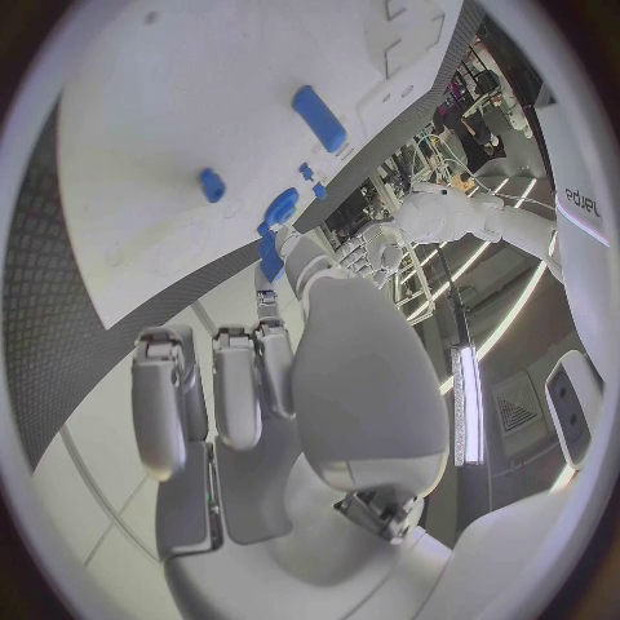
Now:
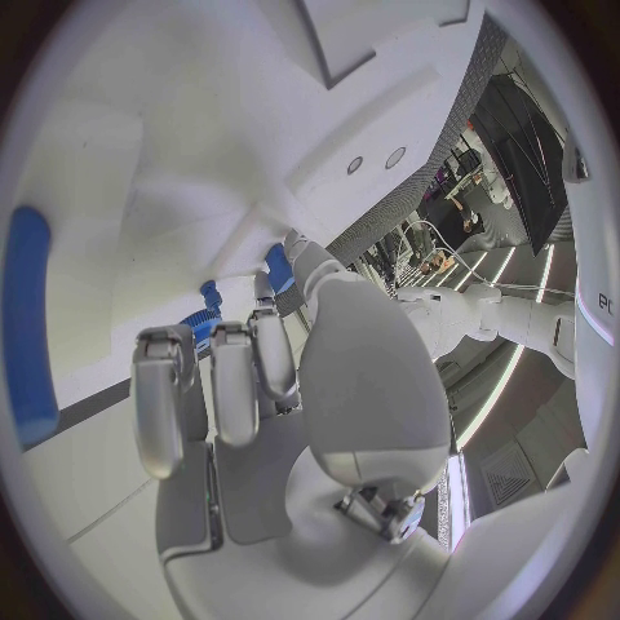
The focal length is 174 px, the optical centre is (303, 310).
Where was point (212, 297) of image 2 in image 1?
[306, 173]
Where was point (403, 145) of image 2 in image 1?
[411, 83]
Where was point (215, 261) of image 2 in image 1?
[312, 149]
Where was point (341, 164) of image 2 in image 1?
[378, 99]
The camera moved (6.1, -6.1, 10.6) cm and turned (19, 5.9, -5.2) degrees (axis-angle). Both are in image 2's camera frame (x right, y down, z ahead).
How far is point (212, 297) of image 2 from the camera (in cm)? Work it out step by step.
Match in image 1: (306, 173)
Lens distortion: too large to triangulate
Estimated depth: about 12.4 cm
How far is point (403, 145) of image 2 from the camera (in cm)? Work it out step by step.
Match in image 1: (411, 83)
Lens distortion: too large to triangulate
Estimated depth: about 10.3 cm
